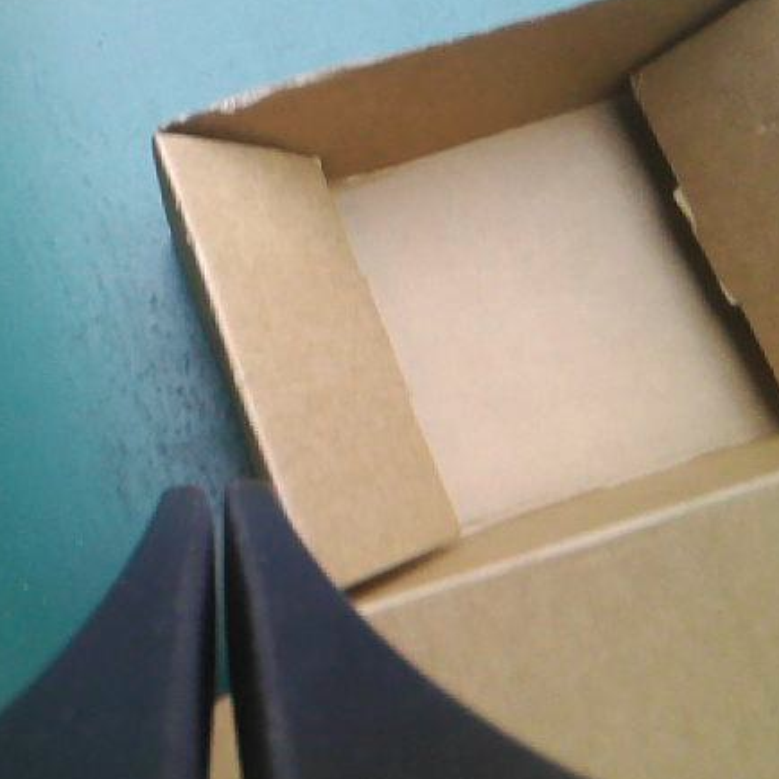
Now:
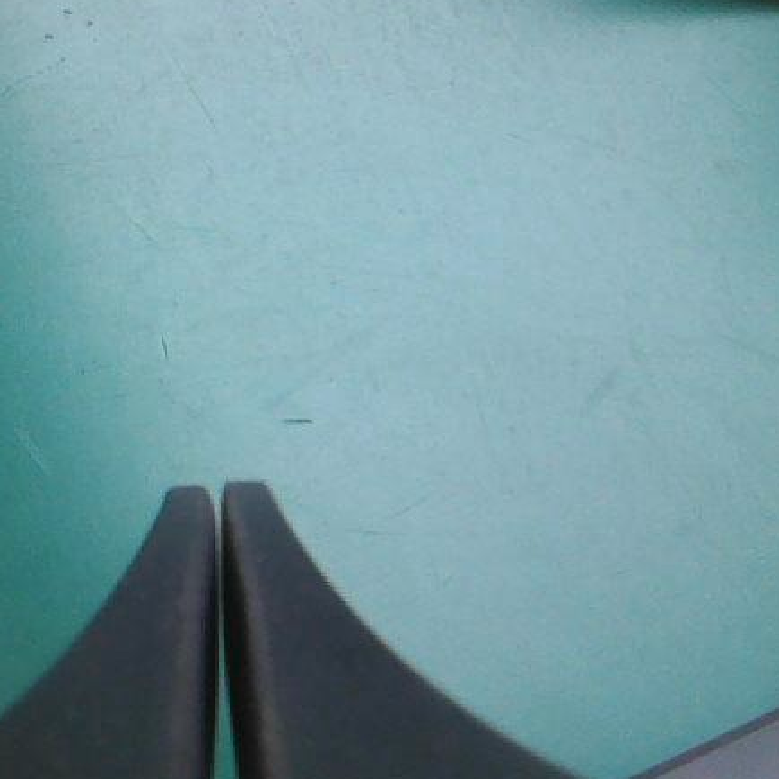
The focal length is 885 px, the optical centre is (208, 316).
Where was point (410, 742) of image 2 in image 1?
on the gripper
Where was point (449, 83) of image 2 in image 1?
hidden
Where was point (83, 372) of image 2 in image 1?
out of view
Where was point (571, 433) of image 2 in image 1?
out of view
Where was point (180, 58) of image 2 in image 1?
hidden
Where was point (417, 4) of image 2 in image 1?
hidden
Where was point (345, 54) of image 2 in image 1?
hidden
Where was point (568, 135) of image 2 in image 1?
hidden
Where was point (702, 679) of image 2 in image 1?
out of view
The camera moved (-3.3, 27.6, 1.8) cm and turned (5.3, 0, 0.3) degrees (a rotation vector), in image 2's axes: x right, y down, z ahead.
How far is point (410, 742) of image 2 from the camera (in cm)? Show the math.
Match in image 1: it moves with the camera, so can't triangulate
Depth by eye: about 6.3 cm
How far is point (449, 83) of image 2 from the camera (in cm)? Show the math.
Match in image 1: hidden, so can't triangulate
Depth by eye: about 33.4 cm
